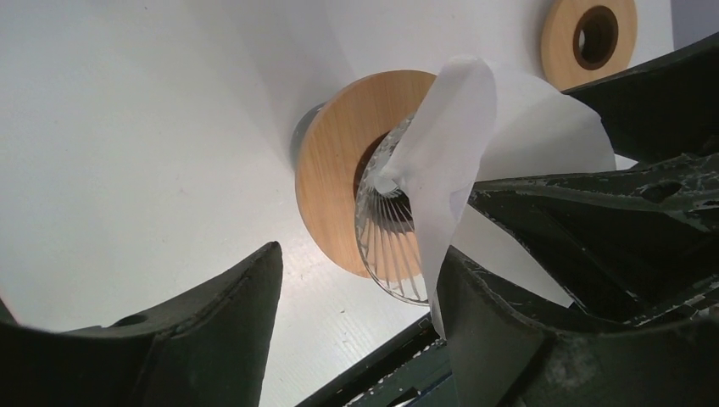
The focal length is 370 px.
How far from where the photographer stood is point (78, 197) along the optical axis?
273 mm

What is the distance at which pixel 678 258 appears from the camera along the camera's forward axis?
115mm

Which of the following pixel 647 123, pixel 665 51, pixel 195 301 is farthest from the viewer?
pixel 665 51

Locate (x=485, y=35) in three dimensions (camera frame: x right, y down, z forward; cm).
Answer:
(12.1, -16.6, 35.4)

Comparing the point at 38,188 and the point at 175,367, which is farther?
the point at 38,188

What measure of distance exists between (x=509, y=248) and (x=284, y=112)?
22.3 cm

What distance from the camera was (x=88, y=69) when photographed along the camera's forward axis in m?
0.255

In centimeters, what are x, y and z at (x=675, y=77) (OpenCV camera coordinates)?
(13.2, -5.4, 15.2)

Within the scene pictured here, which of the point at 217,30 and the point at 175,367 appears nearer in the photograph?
the point at 175,367

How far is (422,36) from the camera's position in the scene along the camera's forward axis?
1.090ft

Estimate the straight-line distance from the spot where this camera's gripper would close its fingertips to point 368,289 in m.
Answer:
0.251

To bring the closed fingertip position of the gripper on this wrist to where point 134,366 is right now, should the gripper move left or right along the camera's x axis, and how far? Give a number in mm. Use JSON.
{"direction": "left", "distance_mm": 32}

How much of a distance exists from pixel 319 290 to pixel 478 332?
290 mm

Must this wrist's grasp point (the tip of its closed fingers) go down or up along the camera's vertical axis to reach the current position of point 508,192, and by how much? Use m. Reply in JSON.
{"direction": "up", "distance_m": 0.023}

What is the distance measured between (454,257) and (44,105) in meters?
0.297

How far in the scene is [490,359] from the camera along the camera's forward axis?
0.085m

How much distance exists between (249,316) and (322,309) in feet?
0.927

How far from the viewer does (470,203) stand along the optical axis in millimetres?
156

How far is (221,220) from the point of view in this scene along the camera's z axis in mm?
315

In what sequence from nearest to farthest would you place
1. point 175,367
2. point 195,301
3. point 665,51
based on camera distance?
1. point 175,367
2. point 195,301
3. point 665,51

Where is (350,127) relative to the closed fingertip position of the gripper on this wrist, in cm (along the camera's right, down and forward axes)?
(-0.4, -5.7, 3.6)

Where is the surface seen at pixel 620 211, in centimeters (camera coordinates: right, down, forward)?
(8.4, 0.2, 11.7)

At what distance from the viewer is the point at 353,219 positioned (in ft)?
0.657

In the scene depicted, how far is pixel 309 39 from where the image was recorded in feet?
0.983

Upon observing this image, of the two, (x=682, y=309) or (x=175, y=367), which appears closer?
(x=175, y=367)

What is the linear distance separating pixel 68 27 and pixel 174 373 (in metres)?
0.288

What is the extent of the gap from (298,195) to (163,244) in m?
0.183
